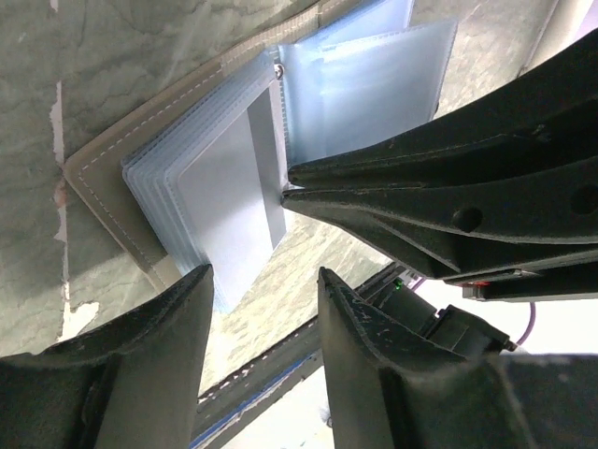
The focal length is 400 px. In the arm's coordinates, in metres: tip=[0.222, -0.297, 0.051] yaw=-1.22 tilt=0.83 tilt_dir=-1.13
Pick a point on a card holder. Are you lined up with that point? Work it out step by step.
Card holder: pixel (352, 95)
Where the gripper would land, going straight down: (230, 247)
Offset right in the image ≈ 0.063 m
Offset up in the image ≈ 0.042 m
Image right, in the arm's axes = (cos(yaw), sin(yaw)) = (cos(-1.22), sin(-1.22)) = (0.344, -0.939)
Image up, in the arm's axes = (-sin(yaw), cos(yaw)) = (0.939, 0.344)
Move = offset right × image right + offset up × image up = 0.063 × (0.344, -0.939) + 0.042 × (0.939, 0.344) = (0.061, -0.045) m
Target = tip + move = (0.222, -0.297) + (0.061, -0.045) = (0.283, -0.342) m
Distance to move = √(0.061² + (-0.045)²) = 0.076 m
Lined up (within 0.02 m)? 0.076 ≥ 0.02, so no
